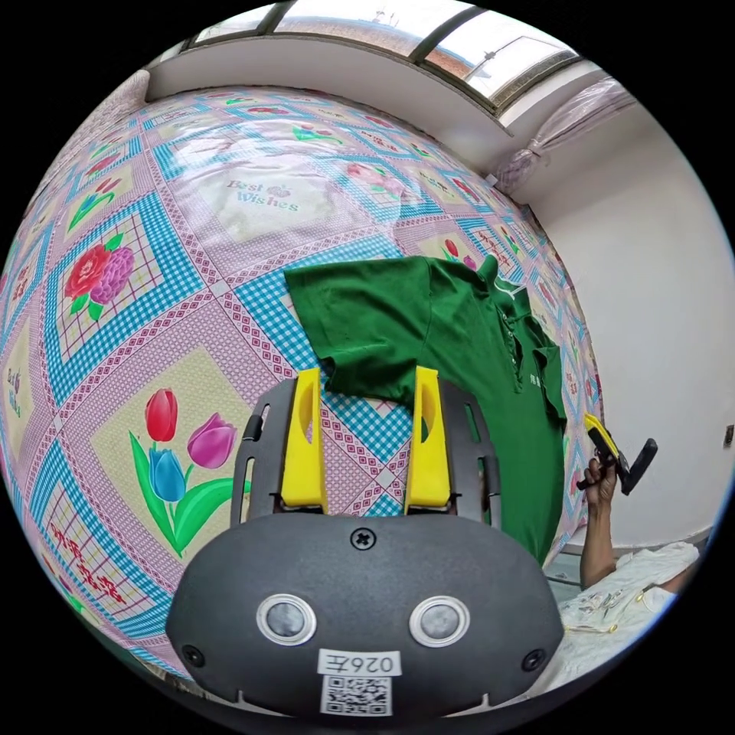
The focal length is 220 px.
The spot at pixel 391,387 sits 24.3 cm from the camera.
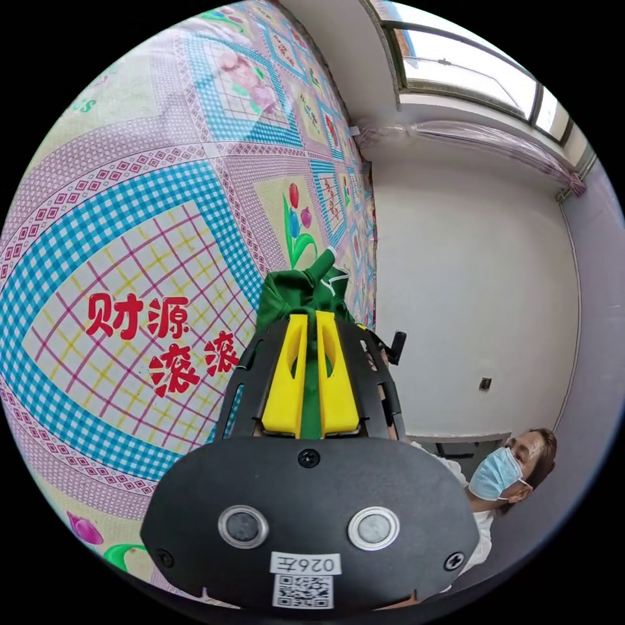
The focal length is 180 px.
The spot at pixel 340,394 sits 7.4 cm from the camera.
